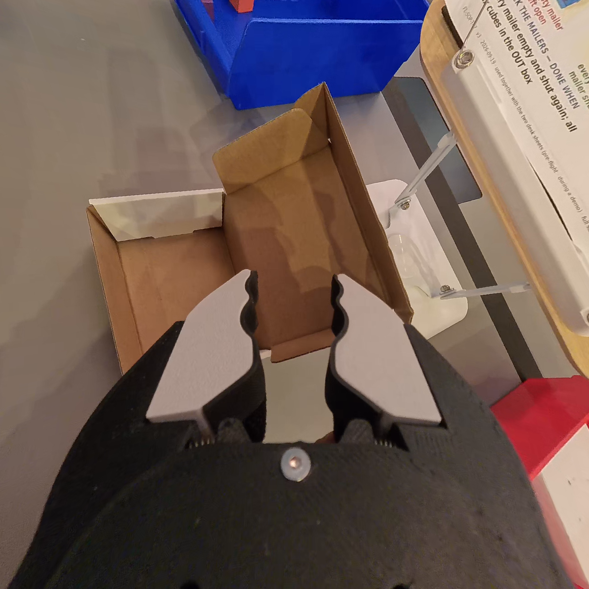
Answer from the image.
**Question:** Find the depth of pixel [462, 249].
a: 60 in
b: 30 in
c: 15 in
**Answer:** c

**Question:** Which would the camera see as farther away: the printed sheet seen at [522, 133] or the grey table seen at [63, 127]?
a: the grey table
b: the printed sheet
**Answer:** a

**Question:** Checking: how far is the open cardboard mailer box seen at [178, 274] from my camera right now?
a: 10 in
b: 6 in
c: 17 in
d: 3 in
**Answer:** a

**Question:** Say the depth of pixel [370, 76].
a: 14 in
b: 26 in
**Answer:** a

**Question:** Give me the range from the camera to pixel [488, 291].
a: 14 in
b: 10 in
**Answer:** b

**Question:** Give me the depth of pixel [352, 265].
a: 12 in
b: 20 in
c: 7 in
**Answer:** c

